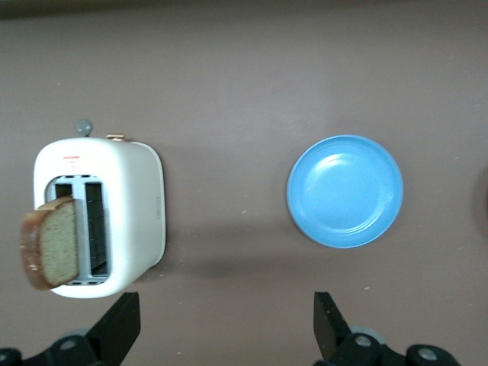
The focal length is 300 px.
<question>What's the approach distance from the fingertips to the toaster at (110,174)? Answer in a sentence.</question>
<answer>The axial distance from the jaws to the toaster is 9.0 inches.</answer>
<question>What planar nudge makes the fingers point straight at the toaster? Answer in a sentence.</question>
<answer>Relative to where the gripper currently aims, the toaster lies 6.7 inches left and 2.2 inches up.</answer>
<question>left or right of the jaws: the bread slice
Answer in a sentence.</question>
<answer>Aligning the TCP with the bread slice requires a shift to the left.</answer>
